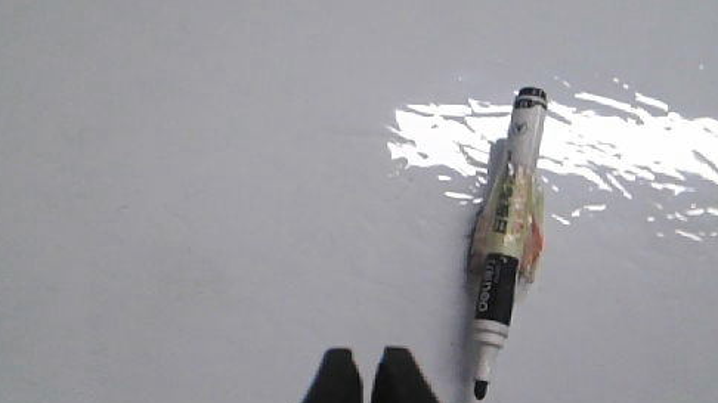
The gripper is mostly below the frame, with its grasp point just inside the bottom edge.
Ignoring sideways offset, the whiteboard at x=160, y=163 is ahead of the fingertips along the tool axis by 21.8 cm.
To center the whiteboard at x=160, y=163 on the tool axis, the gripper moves 9.1 cm to the left and 3.1 cm down.
